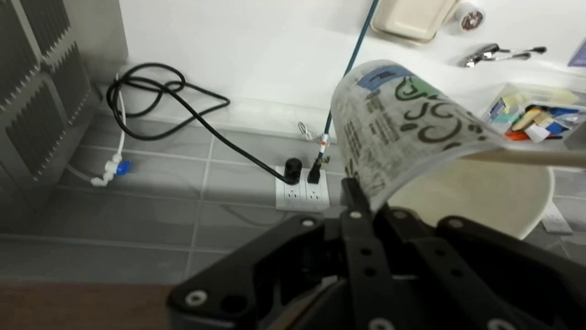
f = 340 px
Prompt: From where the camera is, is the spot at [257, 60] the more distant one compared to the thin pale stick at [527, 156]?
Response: Yes.

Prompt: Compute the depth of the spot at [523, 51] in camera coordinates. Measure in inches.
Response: Approximately 30.5in.

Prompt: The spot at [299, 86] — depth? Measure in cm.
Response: Approximately 83.3cm.

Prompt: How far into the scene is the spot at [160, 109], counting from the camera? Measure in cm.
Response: Approximately 76.8cm.

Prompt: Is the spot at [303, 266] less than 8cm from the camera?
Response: No.

